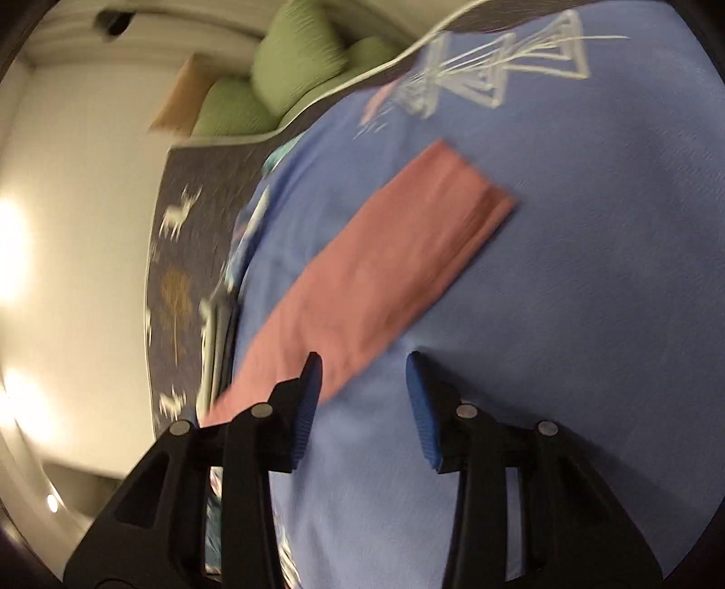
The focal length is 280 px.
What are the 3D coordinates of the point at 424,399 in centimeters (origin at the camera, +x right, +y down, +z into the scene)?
(2.0, 3.6, 8.3)

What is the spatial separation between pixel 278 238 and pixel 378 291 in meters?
0.233

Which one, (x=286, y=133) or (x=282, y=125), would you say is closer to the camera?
(x=286, y=133)

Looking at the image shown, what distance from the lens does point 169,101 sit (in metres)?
0.803

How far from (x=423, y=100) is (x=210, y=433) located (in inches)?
9.33

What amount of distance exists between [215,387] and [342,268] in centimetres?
30.4

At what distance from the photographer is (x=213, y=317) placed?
1.201 feet

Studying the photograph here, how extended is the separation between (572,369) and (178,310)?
1.318 metres

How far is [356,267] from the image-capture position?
0.563ft

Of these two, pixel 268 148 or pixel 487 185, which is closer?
pixel 487 185

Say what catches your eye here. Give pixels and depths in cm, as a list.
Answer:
- blue sheet (567, 272): 7.8 cm
- pink sleeve (385, 272): 15.1 cm

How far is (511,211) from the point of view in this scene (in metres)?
0.105

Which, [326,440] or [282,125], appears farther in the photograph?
[282,125]

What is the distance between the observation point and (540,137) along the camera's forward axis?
0.098 m

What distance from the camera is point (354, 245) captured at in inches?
7.13

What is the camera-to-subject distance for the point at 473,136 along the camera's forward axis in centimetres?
13.5

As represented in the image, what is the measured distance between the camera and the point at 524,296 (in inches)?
3.56

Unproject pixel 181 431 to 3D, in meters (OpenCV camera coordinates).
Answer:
(-0.055, 0.043, 0.062)
